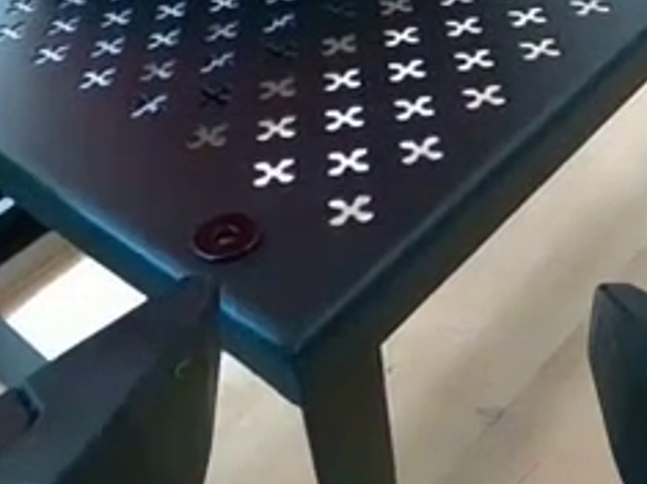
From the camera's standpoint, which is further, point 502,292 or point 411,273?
point 502,292

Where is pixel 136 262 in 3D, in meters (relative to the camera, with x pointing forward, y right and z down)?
(0.136, -0.028, 0.003)

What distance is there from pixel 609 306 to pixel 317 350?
0.04 meters

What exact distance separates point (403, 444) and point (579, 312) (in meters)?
0.07

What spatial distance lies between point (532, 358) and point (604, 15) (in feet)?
0.47

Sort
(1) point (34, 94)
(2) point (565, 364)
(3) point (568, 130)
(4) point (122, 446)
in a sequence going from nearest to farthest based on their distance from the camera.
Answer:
(4) point (122, 446), (3) point (568, 130), (1) point (34, 94), (2) point (565, 364)

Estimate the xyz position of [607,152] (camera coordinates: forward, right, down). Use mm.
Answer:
(339, 108, -34)

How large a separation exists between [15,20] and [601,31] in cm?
12.5

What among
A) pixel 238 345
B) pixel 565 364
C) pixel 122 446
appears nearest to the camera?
pixel 122 446

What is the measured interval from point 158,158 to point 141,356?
7.1 cm

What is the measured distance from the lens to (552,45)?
156mm

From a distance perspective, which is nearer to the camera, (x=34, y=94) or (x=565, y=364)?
(x=34, y=94)

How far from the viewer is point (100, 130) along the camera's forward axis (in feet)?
0.52

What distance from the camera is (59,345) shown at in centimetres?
31.5

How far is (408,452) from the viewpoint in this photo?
0.26 meters

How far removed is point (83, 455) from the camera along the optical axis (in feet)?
0.21

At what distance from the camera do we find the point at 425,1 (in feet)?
0.57

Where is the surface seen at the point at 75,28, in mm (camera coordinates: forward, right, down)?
(188, -53, -46)

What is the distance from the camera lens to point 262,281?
12.5 cm

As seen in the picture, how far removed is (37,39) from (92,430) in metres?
0.14

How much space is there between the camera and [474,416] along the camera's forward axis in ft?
0.88

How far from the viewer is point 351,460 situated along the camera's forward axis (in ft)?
0.46

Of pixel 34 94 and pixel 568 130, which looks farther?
pixel 34 94
